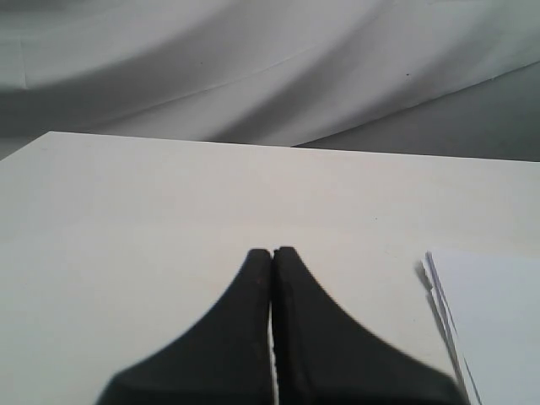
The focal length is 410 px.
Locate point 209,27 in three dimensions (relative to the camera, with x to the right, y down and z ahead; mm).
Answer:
(-106, -280, 748)

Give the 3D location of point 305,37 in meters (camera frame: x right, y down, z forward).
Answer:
(0.066, -0.260, 0.742)

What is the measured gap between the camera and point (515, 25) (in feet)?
2.384

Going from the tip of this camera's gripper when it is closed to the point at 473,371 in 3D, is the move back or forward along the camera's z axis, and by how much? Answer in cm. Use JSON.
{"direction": "forward", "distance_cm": 17.9}

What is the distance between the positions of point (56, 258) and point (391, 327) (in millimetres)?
305

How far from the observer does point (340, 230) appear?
0.445 metres

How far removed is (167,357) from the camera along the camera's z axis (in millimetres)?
63

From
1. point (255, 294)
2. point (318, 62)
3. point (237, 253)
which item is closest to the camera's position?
point (255, 294)

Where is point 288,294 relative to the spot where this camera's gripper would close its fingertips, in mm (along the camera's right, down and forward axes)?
(3, -8, -30)

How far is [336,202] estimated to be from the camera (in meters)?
0.493

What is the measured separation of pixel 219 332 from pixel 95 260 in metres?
0.355

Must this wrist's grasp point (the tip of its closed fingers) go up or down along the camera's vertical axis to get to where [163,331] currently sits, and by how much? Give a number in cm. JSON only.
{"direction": "down", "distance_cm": 8.1}

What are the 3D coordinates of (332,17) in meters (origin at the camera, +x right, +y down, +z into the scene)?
(0.112, -0.289, 0.726)

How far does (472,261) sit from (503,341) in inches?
3.91

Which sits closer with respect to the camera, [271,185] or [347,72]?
[271,185]

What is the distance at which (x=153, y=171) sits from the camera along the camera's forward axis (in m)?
0.545

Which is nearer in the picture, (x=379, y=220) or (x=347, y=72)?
(x=379, y=220)

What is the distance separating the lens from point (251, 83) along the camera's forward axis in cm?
78.2

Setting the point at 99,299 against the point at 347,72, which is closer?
the point at 99,299

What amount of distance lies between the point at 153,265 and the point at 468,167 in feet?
1.469

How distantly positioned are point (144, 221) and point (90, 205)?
0.074m

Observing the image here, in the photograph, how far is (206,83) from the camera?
79.4 centimetres

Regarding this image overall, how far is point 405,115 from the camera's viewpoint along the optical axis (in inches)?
31.60

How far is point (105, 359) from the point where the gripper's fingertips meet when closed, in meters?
0.232

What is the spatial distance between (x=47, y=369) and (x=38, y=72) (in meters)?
0.679

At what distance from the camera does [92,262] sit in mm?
386

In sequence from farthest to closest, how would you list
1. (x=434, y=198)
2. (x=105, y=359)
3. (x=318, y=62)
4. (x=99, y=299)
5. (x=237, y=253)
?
(x=318, y=62), (x=434, y=198), (x=237, y=253), (x=99, y=299), (x=105, y=359)
